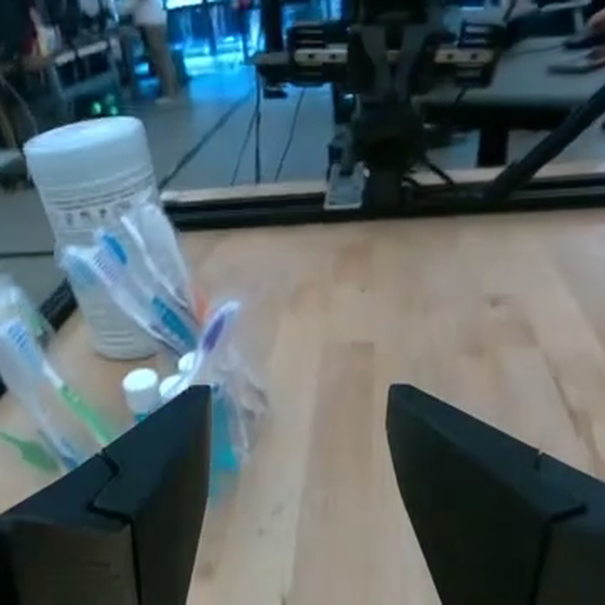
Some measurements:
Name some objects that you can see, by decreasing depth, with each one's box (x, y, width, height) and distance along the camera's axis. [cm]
wrapped toothbrush: [163, 301, 104, 171]; 39.9 cm
wrapped toothbrush: [57, 230, 141, 126]; 35.6 cm

